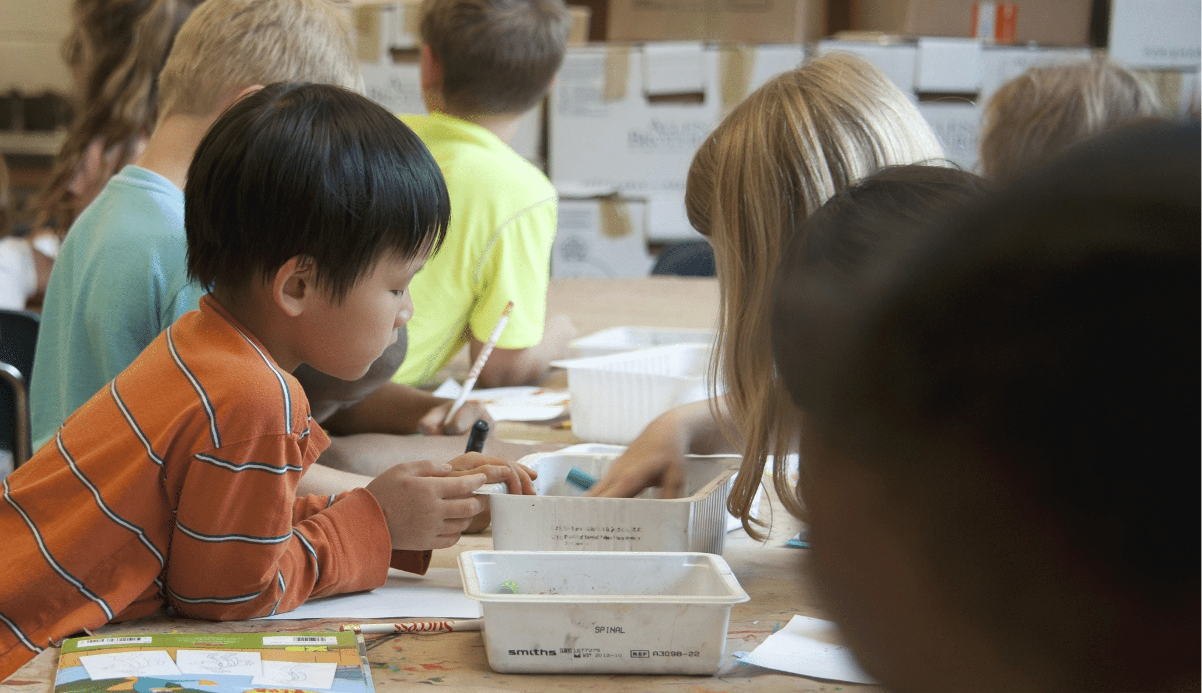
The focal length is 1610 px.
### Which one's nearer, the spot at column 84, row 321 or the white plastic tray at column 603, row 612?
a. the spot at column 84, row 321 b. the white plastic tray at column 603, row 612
b.

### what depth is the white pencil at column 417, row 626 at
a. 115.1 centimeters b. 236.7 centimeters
a.

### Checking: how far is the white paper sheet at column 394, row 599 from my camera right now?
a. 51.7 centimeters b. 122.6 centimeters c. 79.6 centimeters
b.

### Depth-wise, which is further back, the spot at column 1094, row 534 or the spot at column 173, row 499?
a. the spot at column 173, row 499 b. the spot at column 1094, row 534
a.

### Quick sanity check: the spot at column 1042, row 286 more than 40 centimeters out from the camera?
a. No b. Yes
b.

